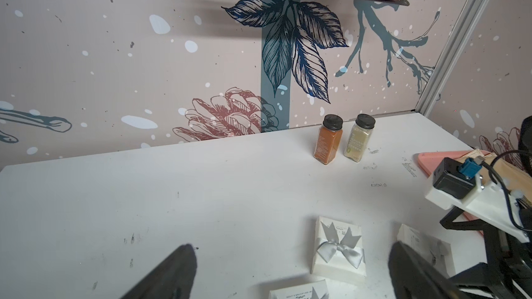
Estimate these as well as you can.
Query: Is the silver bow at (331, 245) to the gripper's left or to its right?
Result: The lateral correction needed for the silver bow at (331, 245) is to the right.
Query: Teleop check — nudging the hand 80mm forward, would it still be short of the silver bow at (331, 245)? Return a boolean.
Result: true
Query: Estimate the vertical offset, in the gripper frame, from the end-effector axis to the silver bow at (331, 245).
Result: The gripper's vertical error to the silver bow at (331, 245), expressed in its own frame, is 184mm down.
